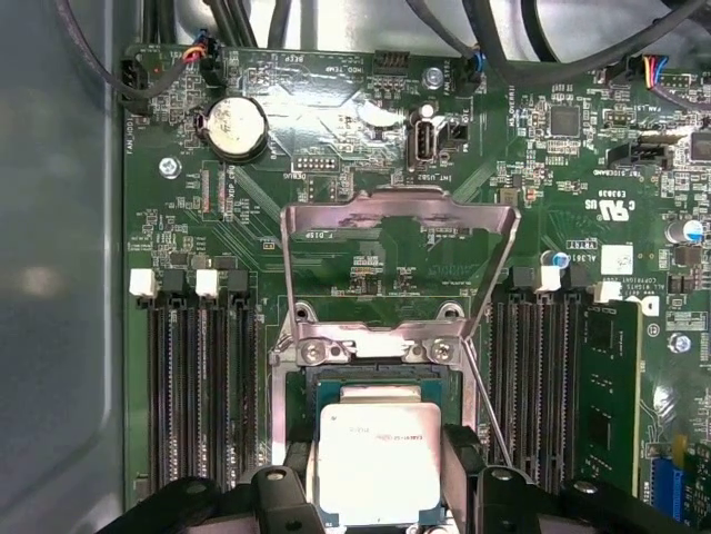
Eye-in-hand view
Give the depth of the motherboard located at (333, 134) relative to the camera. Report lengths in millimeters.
161
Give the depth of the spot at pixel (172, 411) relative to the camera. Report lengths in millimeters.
157
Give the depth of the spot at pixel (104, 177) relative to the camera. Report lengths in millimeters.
148
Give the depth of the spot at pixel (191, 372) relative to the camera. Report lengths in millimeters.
157
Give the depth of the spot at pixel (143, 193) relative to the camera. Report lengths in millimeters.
156
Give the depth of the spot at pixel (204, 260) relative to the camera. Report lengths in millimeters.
158
